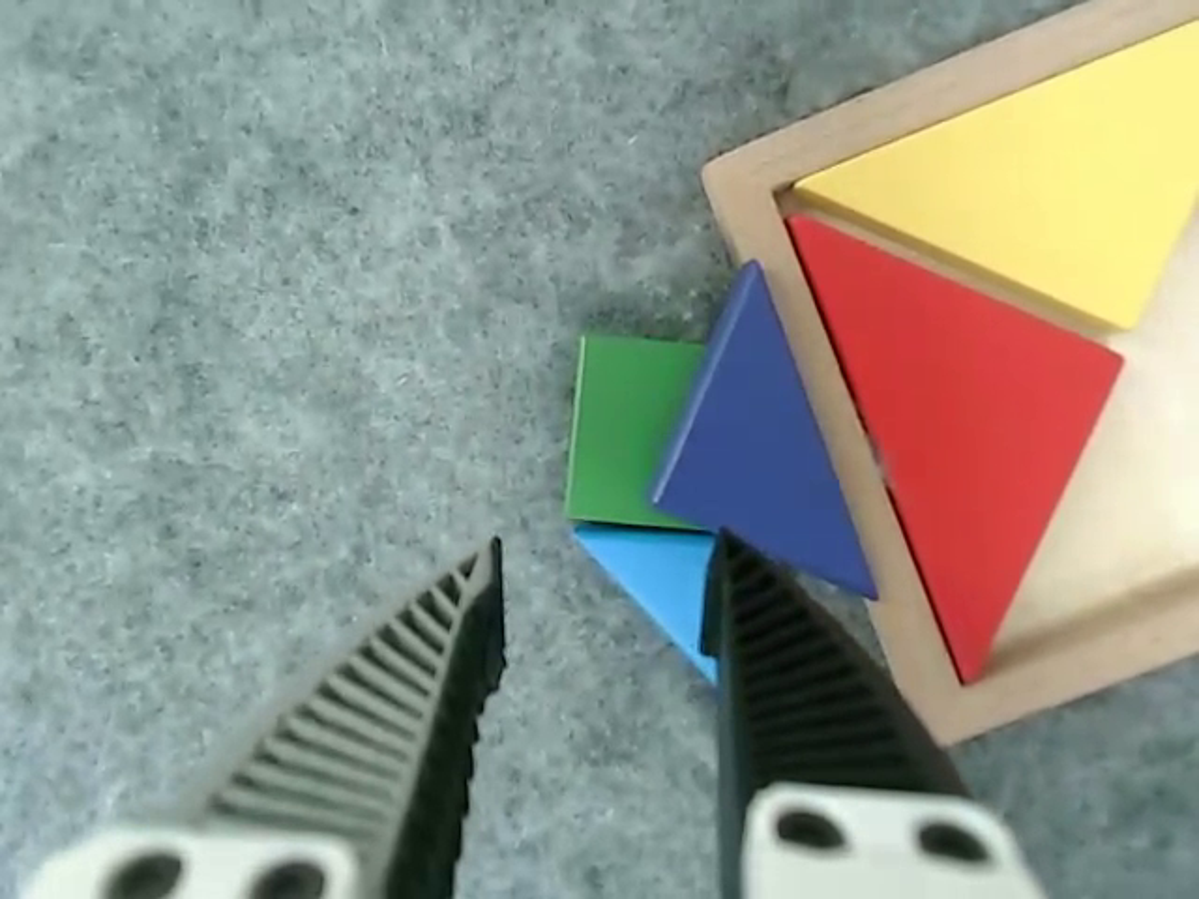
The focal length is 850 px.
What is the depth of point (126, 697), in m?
0.180
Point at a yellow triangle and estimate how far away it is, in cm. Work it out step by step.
Position in the image: (1055, 188)
Opposite edges: (996, 102), (1079, 312)
Size in the image = sqrt((1079 - 996)**2 + (312 - 102)**2) = 226 px
Actual size ~ 4.0 cm
Distance = focal length * actual size / size in the image = 850 * 4.0 / 226 = 15.0 cm
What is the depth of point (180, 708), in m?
0.179
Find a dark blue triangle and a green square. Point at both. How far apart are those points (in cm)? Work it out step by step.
Dark blue triangle: at (746, 467), depth ~ 15.0 cm
Green square: at (634, 379), depth ~ 15.8 cm
Offset in the image plane ~ 2.5 cm
Depth offset = 15.8 - 15.0 = 0.8 cm
Straight-line distance = sqrt(offset in the image plane**2 + depth offset**2) = sqrt(2.5**2 + 0.8**2) = 2.6 cm
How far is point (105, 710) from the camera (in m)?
0.180
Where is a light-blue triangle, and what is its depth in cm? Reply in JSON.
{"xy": [660, 566], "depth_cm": 15.9}
